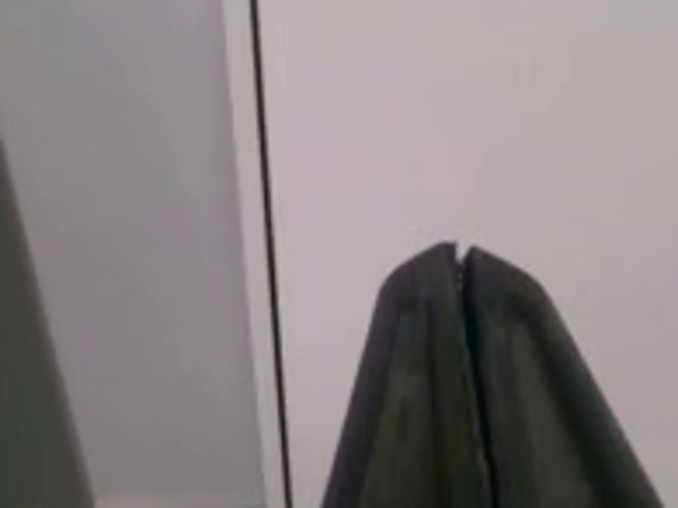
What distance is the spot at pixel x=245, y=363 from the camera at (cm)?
About 95 cm
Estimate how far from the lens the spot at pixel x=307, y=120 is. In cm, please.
About 48 cm
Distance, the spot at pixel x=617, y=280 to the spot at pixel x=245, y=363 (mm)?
About 467 mm
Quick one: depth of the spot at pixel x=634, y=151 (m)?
About 0.50 m
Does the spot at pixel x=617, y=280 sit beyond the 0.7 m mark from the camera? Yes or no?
No
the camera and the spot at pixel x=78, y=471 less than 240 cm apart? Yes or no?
Yes
